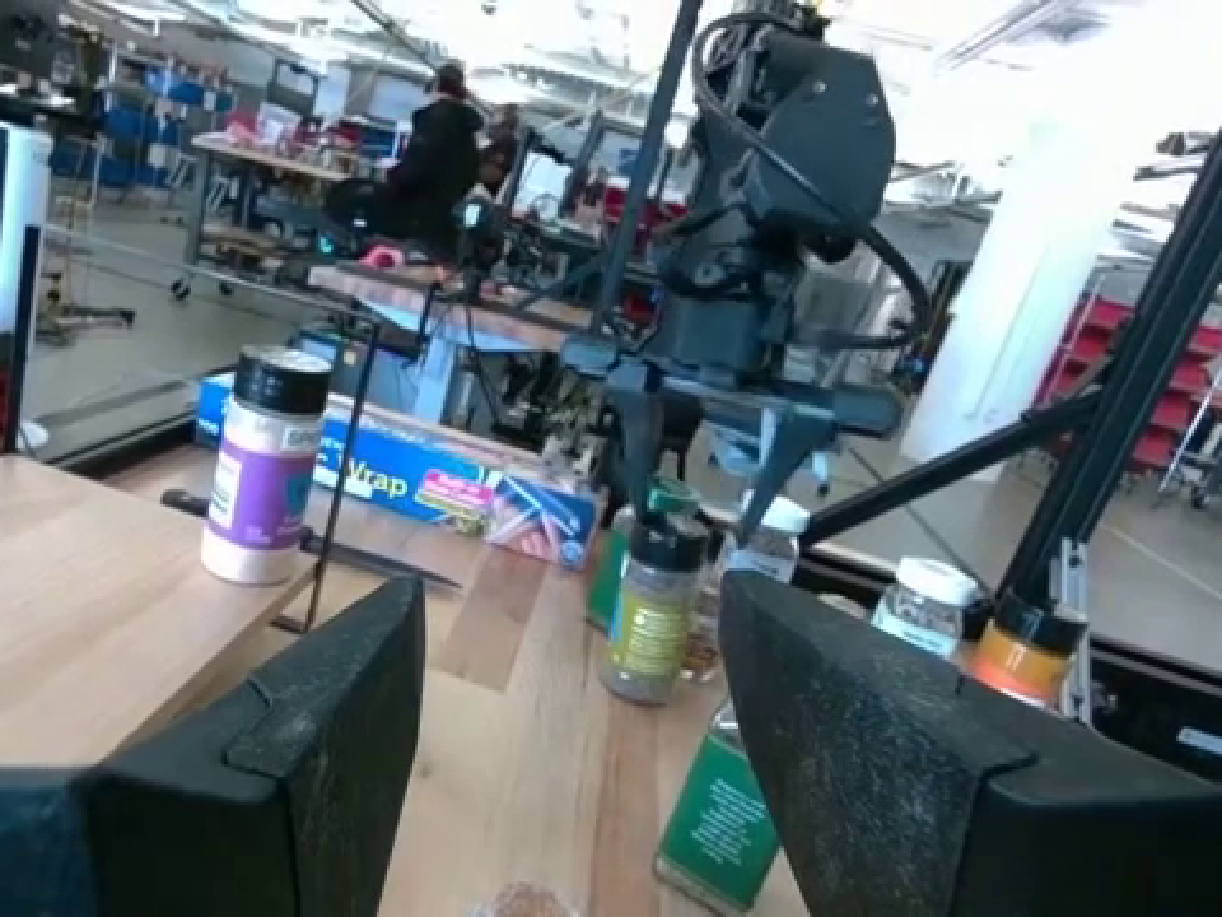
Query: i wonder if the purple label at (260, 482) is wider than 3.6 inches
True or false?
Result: False.
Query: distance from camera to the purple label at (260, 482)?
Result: 15.3 inches.
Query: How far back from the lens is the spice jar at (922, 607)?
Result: 19.5 inches.
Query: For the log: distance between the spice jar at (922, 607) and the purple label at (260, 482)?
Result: 15.5 inches.
